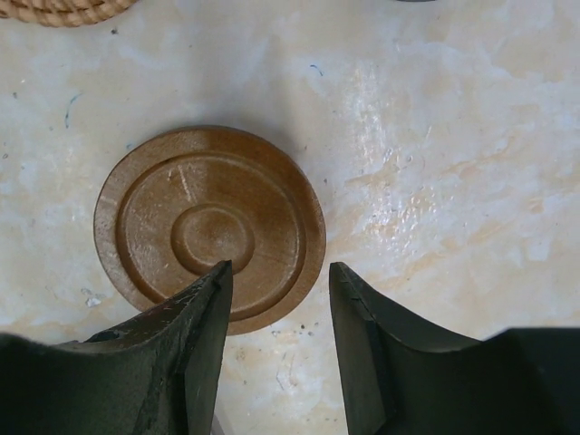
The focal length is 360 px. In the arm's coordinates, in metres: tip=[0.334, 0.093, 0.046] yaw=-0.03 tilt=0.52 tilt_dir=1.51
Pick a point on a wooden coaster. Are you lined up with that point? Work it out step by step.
Wooden coaster: pixel (206, 195)
Going straight down, the gripper lands at: (280, 245)
Offset right in the image ≈ -0.034 m
Offset up in the image ≈ 0.025 m
Image right, in the arm's axes = (cos(yaw), sin(yaw)) = (cos(-0.03), sin(-0.03)) = (1.000, -0.030)
Image up, in the arm's axes = (-sin(yaw), cos(yaw)) = (0.030, 1.000)
Move = offset right * image right + offset up * image up = -0.034 * (1.000, -0.030) + 0.025 * (0.030, 1.000) = (-0.033, 0.026) m
Target = tip + move = (0.334, 0.093) + (-0.033, 0.026) = (0.301, 0.119) m
Length of the move = sqrt((-0.033)^2 + 0.026^2) = 0.042 m
Lined up (within 0.02 m)? 0.042 >= 0.02, so no
